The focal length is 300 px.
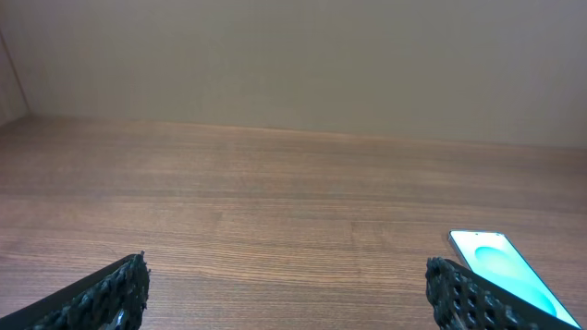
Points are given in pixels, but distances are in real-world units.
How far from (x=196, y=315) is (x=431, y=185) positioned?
384mm

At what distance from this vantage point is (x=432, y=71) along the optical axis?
56.6 cm

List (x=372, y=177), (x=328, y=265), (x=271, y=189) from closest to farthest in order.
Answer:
(x=328, y=265) → (x=271, y=189) → (x=372, y=177)

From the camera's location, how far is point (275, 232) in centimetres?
35.9

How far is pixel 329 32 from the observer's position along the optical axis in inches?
21.08

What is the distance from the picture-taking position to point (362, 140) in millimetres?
604

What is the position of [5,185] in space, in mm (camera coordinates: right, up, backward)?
(-395, -28, -407)

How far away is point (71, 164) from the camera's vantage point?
46.3 centimetres

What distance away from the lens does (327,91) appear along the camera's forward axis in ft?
1.937

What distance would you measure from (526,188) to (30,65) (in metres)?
0.928

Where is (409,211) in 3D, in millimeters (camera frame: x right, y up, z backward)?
(159, -64, -412)

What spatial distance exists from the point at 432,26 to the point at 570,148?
0.425 metres

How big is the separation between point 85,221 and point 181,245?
12.8 cm

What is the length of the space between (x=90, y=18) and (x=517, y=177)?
804 millimetres

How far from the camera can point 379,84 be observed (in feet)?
1.906

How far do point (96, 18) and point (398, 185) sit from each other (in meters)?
0.599

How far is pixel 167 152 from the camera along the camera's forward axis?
1.687ft

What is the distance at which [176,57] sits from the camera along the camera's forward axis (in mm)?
565

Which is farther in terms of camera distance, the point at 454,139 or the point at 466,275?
the point at 454,139

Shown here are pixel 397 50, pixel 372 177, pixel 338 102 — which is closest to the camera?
pixel 372 177

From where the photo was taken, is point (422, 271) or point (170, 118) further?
point (170, 118)

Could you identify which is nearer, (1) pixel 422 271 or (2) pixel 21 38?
(1) pixel 422 271

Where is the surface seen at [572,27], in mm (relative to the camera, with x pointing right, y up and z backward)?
(491, 242, -523)
